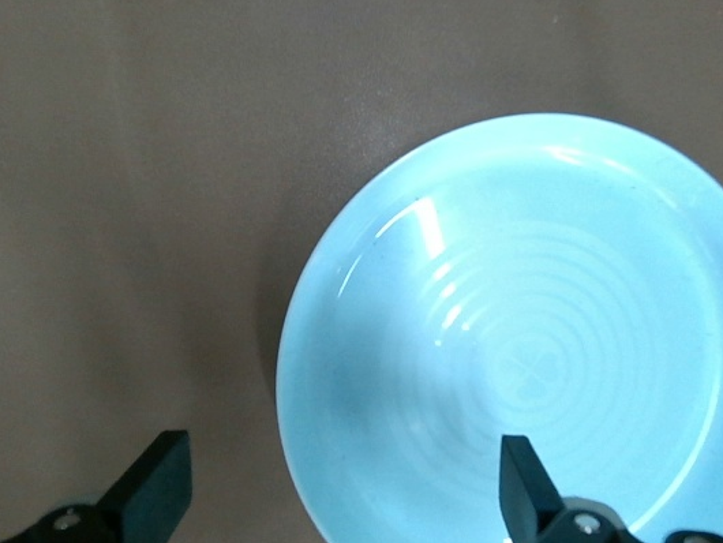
20cm: is the surface at (569, 527) farther than that from the camera?
1) Yes
2) No
=> 2
What's the spatial distance between the surface at (409, 180) and the surface at (169, 427)?
1) 23.2cm
2) 12.6cm
3) 42.9cm
4) 79.2cm
=> 2
From the camera, how far is the surface at (394, 427)?
1) 7.2cm
2) 12.0cm
3) 20.0cm
=> 3
Next, the distance between the surface at (569, 527) and the surface at (363, 534).
1) 2.3cm
2) 5.2cm
3) 11.3cm
=> 3
What's the distance from my viewpoint to the surface at (6, 169)?
1) 41.2cm
2) 18.8cm
3) 90.3cm
4) 198.1cm
=> 2
What is the depth value of the surface at (363, 534)?
1) 9.8cm
2) 13.9cm
3) 19.8cm
4) 6.9cm
=> 3
Need depth of the surface at (409, 180) from the camera.
1) 38.5cm
2) 19.1cm
=> 2
